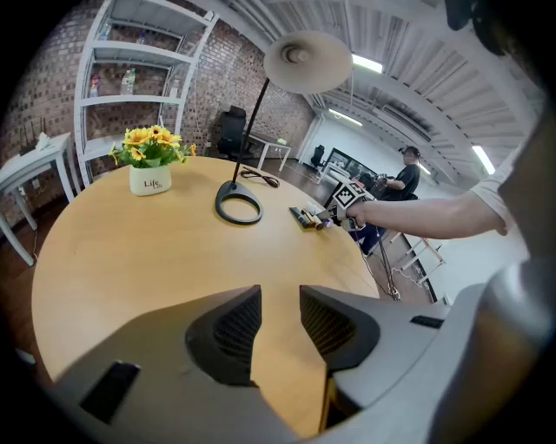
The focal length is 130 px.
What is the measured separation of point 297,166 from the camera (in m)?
4.957

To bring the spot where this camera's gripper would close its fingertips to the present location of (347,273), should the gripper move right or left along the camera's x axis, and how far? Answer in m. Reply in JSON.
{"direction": "right", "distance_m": 0.196}

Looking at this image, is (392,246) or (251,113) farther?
(392,246)

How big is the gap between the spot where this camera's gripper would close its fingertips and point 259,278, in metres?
0.165

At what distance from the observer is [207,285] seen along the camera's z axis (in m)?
0.197

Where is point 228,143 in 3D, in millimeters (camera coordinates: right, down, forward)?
(-828, -1165, 1801)

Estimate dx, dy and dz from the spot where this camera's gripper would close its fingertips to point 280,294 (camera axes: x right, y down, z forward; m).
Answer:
(-0.010, 0.100, 0.130)

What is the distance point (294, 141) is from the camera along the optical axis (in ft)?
15.904

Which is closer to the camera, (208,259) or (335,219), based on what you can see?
(208,259)

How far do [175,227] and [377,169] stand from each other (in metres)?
6.194

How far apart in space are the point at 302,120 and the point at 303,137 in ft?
3.334

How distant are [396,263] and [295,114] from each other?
201.77 inches

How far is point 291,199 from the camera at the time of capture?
0.591m

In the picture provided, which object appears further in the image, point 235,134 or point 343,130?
point 343,130

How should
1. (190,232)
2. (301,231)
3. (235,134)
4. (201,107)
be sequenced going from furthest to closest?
(235,134) → (201,107) → (301,231) → (190,232)

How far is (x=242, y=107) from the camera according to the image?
2089 mm

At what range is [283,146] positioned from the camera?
2788 mm

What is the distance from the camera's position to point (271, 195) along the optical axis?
54.7 centimetres

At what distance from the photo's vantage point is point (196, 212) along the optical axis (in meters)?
0.311

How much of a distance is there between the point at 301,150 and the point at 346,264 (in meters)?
6.201

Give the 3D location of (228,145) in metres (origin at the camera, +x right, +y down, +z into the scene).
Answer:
(-0.834, -1.147, 1.823)

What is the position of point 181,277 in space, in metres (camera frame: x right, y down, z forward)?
(-0.175, 0.105, 0.185)

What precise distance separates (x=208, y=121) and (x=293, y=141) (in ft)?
12.325

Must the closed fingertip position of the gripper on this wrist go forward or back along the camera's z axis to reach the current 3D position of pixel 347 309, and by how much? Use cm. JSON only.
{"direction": "back", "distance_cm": 4.5}

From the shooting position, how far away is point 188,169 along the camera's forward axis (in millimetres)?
451

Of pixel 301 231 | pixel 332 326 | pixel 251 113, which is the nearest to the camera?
pixel 332 326

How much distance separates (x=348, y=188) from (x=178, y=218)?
0.496 metres
